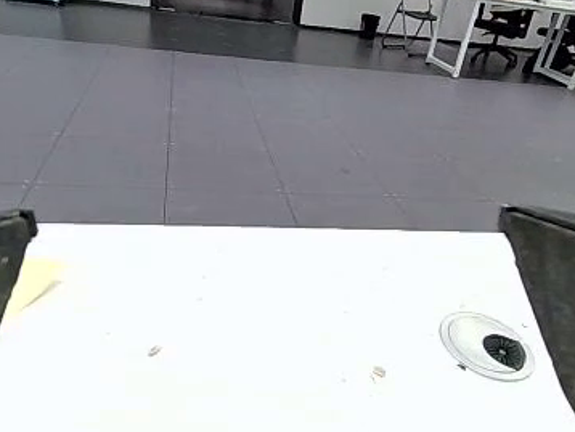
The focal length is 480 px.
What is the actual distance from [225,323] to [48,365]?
0.10m

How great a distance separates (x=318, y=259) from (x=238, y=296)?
7.7 centimetres

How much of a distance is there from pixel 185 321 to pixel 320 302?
0.09 m

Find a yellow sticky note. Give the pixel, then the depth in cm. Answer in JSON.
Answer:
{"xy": [34, 281], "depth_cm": 32.3}

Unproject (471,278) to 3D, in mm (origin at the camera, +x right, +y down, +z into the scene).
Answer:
(146, 50, 386)

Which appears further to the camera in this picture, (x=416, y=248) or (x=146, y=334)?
(x=416, y=248)

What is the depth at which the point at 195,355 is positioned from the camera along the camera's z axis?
288 mm

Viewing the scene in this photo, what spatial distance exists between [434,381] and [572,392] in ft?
0.76

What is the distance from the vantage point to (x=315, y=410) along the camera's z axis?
0.872ft

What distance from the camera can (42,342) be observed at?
0.28 metres

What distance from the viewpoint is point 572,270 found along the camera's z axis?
7.6 centimetres

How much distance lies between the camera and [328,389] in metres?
0.28

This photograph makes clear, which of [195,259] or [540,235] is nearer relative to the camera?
[540,235]

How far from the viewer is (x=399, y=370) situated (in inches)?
11.71

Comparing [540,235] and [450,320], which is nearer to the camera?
[540,235]

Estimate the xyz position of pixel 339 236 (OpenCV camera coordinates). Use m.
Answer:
(0.044, 0.017, 0.413)

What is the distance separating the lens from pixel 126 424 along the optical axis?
0.808 ft

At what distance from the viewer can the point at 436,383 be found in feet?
0.96
